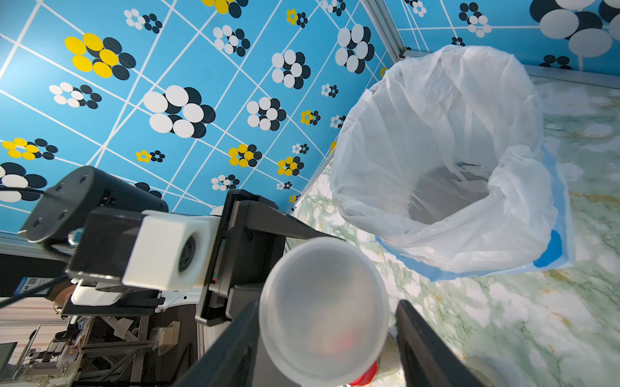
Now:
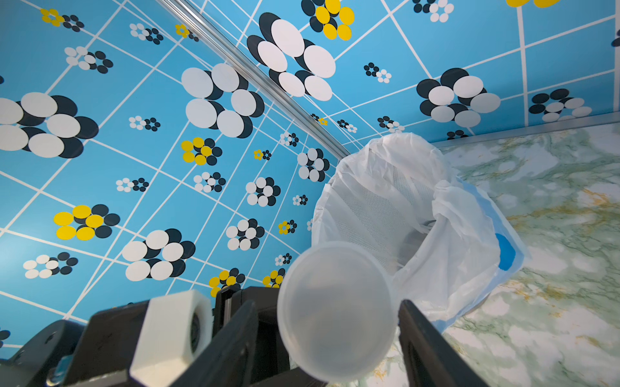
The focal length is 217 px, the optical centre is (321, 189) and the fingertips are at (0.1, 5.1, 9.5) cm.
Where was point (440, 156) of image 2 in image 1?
[538, 109]
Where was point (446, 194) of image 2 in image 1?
[520, 167]
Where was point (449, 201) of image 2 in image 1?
[520, 176]
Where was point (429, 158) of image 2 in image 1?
[519, 106]
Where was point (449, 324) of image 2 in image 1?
[444, 275]
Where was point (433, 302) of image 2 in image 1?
[437, 252]
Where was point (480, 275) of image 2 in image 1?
[502, 252]
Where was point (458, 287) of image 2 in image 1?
[470, 250]
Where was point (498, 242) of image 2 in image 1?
[550, 239]
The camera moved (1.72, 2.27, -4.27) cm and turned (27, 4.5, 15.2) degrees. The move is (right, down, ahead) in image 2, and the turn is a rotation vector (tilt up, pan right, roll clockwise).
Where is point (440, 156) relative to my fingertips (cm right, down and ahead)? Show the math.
Same point in image 1: (538, 109)
Lens distortion: small, but non-square pixels can throw off triangulation
Depth by eye: about 26.8 cm
Right of the camera: about 14.6 cm
Down from the camera: about -3.8 cm
Offset = (right, down, depth) - fingertips = (14.6, -3.8, 26.8) - (0.1, 5.1, 9.5) = (14.5, -8.9, 17.3) cm
Between the fingers? no
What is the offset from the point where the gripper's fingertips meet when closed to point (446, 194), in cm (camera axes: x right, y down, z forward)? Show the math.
Same point in image 1: (520, 167)
Lens distortion: small
With the camera's turn undone = (520, 167) rotated by (-27, -4.5, -15.2) degrees = (494, 221)
Shift in x = 494 - 446 = 48 px
Pixels from centre = 494 - 321 = 173 px
Depth = (focal length * move right - pixels from centre * move ahead) / shift = (217 * 1.72 - 173 * (-4.27)) / 48 = (373.24 - (-738.71)) / 48 = 1111.95 / 48 = 23.2 cm
Right of the camera = (x - centre x) * depth / focal length = (446 - 321) * 23.2 / 217 = 13.4 cm
Down from the camera = (y - centre y) * depth / focal length = (194 - 189) * 23.2 / 217 = 0.5 cm
Offset = (right, down, depth) - fingertips = (13.4, 0.5, 23.2) - (0.1, 5.1, 9.5) = (13.3, -4.6, 13.7) cm
Between the fingers? no
